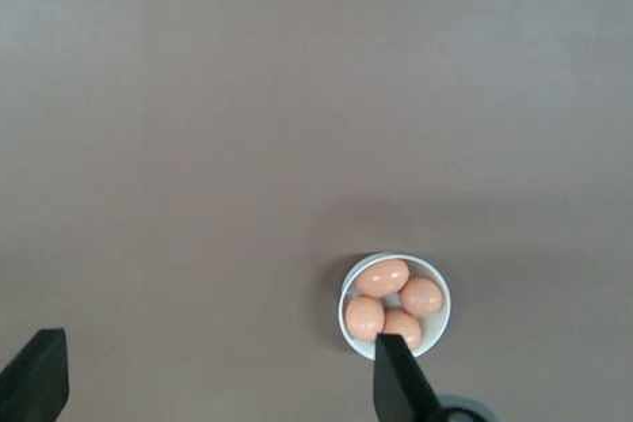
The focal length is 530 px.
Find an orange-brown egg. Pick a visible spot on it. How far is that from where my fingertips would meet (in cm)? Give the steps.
Where the fingertips would meet: at (224, 343), depth ≈ 16.4 cm
Orange-brown egg: at (420, 293), depth ≈ 55.4 cm
Ahead = object depth - fingertip depth = 55.4 - 16.4 = 39.0 cm
Right of the fingertips ≈ 18.2 cm
Down from the fingertips ≈ 9.0 cm
Distance = √(ahead² + right² + down²) = √(39.0² + 18.2² + 9.0²) = 44.0 cm
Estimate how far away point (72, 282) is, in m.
0.58
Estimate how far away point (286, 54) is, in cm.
55.8
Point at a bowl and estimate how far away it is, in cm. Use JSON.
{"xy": [435, 323], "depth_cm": 56.6}
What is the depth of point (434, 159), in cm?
58.1
